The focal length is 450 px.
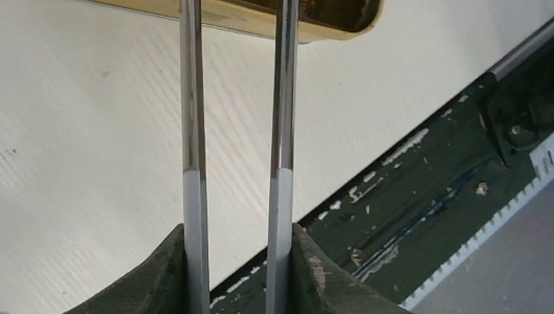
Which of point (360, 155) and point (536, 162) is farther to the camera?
point (536, 162)

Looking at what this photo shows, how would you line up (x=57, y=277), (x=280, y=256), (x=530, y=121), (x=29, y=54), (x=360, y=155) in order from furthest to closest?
1. (x=530, y=121)
2. (x=360, y=155)
3. (x=57, y=277)
4. (x=29, y=54)
5. (x=280, y=256)

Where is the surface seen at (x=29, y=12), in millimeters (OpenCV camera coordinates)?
(-126, -74, 224)

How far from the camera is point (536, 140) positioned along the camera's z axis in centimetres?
39.3

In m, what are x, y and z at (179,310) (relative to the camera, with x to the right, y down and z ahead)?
(-0.024, 0.038, 0.109)

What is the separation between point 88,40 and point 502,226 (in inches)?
14.59

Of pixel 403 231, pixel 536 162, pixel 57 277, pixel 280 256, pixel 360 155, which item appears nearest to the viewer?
pixel 280 256

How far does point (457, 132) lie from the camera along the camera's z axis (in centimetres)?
37.2

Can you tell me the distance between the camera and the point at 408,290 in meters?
0.374

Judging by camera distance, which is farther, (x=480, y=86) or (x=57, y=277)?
(x=480, y=86)

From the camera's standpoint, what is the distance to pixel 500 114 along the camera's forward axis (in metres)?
0.379

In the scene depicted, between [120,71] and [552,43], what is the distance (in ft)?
1.155

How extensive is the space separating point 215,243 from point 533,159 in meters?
0.301

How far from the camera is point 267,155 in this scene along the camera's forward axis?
299mm

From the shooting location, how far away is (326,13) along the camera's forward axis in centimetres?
28.0

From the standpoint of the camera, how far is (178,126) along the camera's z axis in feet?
0.884

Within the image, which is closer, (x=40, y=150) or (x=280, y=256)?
(x=280, y=256)

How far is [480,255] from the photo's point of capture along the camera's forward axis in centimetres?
40.8

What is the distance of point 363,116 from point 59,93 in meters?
0.201

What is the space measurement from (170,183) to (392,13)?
19.4cm

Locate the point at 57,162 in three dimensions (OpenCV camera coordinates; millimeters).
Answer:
(-121, 3, 241)

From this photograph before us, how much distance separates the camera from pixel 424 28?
34.1 centimetres

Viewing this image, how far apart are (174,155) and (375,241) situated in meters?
0.172
